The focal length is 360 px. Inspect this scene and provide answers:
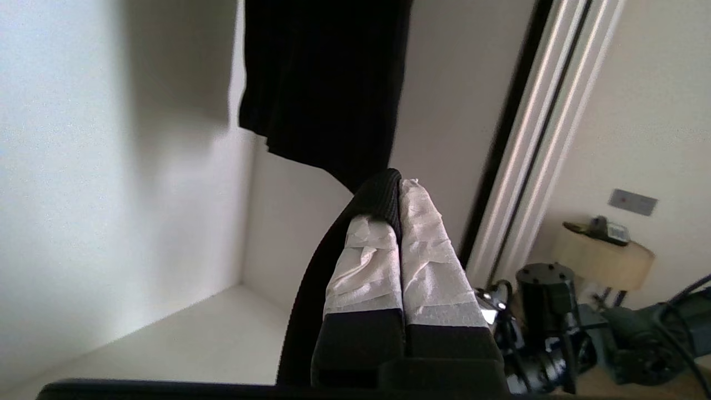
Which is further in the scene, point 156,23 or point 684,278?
point 684,278

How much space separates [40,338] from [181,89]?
412mm

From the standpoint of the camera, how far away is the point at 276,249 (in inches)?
31.35

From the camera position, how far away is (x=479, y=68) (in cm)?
51.3

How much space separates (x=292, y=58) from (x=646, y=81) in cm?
212.5

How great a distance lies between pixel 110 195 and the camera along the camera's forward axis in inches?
20.82

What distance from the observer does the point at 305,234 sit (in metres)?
0.746

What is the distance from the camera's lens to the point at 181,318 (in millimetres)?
693

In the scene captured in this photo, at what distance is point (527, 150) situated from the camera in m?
0.477

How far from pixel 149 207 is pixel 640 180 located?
7.321 feet

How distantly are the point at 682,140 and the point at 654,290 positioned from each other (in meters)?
0.794

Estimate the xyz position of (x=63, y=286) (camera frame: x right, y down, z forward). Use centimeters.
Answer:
(-41.5, 11.5, 50.6)

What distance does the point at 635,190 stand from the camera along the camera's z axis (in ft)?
6.184

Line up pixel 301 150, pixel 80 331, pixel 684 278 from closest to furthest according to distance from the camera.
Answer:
pixel 301 150 < pixel 80 331 < pixel 684 278

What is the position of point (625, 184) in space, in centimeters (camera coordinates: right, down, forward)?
(143.2, -11.0, 190.0)

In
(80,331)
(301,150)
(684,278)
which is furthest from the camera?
(684,278)

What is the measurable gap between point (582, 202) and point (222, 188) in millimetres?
2004

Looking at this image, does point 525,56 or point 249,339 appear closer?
point 525,56

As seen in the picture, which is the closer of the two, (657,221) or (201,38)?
(201,38)

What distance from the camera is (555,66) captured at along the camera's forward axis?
17.14 inches

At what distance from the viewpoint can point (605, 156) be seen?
1926mm

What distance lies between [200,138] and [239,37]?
7.64 inches

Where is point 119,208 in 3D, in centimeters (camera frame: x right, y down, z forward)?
(-36.2, 0.5, 54.7)
